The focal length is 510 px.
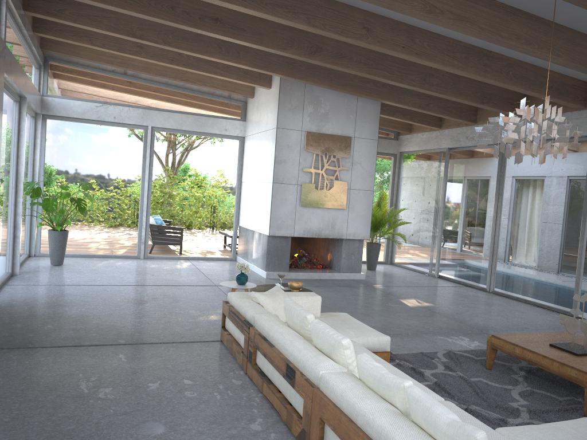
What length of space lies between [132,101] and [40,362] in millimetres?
6926

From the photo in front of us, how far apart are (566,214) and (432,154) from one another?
3630 mm

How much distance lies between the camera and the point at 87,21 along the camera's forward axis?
23.6ft

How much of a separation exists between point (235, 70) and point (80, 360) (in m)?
6.16

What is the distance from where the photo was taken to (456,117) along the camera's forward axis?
376 inches

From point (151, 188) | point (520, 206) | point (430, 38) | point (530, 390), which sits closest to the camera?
point (530, 390)

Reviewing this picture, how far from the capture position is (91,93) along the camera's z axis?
980cm

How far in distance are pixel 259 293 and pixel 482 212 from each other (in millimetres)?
6318

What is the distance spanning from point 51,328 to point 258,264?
480 centimetres

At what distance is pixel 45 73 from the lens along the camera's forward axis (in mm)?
9462

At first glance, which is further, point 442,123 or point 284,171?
point 442,123

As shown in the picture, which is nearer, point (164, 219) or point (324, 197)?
point (324, 197)

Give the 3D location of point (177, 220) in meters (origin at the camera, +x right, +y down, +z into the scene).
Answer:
(-2.40, 0.02, 10.57)

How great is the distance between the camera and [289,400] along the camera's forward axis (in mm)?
3395

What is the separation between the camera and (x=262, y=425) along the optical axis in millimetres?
3382

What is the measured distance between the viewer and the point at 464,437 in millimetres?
2061

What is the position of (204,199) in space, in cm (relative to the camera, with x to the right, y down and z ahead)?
(-188, -44, 1074)

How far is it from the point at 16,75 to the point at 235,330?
4.65m

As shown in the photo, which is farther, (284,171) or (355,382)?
(284,171)

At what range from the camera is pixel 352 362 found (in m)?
3.22

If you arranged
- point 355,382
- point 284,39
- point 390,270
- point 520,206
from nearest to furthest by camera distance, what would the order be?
point 355,382 → point 284,39 → point 520,206 → point 390,270

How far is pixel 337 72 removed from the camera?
339 inches

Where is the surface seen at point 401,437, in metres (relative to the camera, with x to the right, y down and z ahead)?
(0.48, 0.96, 2.24)
